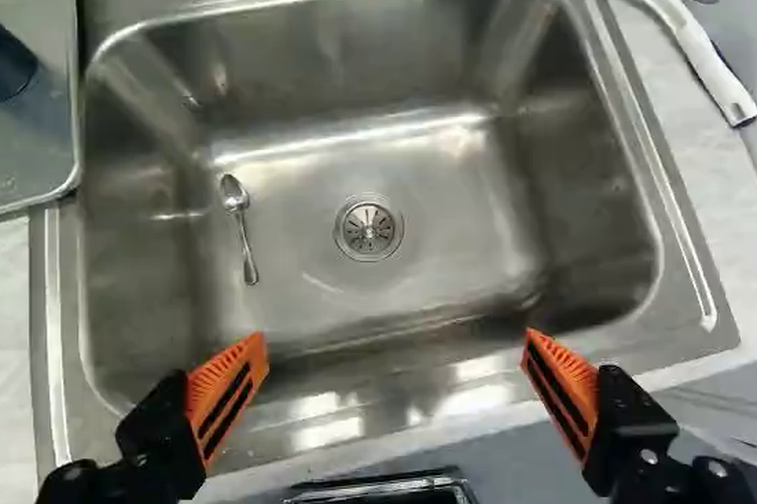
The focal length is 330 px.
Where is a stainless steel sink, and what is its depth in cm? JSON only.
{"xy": [462, 209], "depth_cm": 54.0}
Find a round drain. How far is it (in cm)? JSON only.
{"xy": [367, 228], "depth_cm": 53.4}
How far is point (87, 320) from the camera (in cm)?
28.6
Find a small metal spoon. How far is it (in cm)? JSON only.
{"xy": [241, 225], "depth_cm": 51.7}
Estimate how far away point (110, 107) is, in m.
0.347
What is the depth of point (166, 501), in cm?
9.2
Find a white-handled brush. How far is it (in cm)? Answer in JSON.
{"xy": [690, 43], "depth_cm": 34.9}
